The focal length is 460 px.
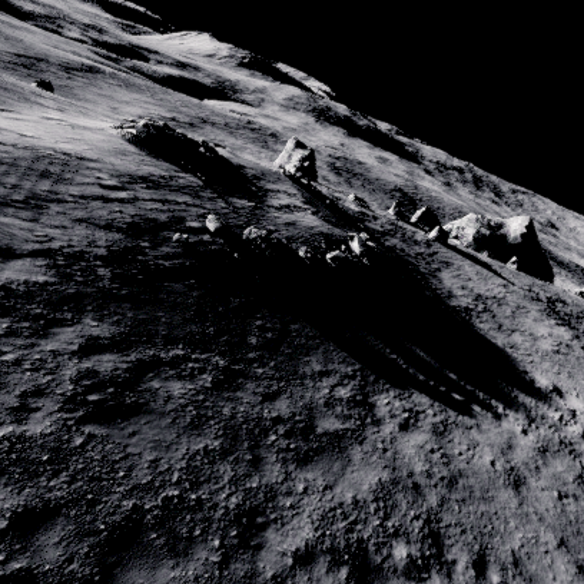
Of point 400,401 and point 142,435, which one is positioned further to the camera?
point 400,401

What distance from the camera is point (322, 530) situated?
8432 mm

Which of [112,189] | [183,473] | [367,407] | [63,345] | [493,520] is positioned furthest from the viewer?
[112,189]

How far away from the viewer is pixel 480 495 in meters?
11.2

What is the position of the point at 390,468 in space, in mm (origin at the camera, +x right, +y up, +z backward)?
(2406, -4260, -10850)

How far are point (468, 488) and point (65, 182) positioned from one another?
15467 millimetres

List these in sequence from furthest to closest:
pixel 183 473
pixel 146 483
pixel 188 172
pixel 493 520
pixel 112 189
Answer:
pixel 188 172, pixel 112 189, pixel 493 520, pixel 183 473, pixel 146 483

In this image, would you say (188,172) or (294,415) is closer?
(294,415)

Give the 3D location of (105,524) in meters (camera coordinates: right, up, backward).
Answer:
(-2.57, -3.26, -6.69)

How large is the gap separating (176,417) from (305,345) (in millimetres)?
5688

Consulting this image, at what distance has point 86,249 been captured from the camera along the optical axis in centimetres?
1331

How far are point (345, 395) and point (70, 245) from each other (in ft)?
28.4

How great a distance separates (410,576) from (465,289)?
74.9ft

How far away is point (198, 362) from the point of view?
1127 cm

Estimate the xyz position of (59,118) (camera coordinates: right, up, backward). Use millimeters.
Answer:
(-10080, 7642, -21199)

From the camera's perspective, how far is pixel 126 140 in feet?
71.0

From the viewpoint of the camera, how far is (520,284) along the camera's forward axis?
3746 cm

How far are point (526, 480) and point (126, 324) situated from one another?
11.7 metres

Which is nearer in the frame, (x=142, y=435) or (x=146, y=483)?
(x=146, y=483)

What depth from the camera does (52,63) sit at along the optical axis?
226ft

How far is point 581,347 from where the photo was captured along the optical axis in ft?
92.0

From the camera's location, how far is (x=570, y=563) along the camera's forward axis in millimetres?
10214

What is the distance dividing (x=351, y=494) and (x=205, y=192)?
46.3 feet
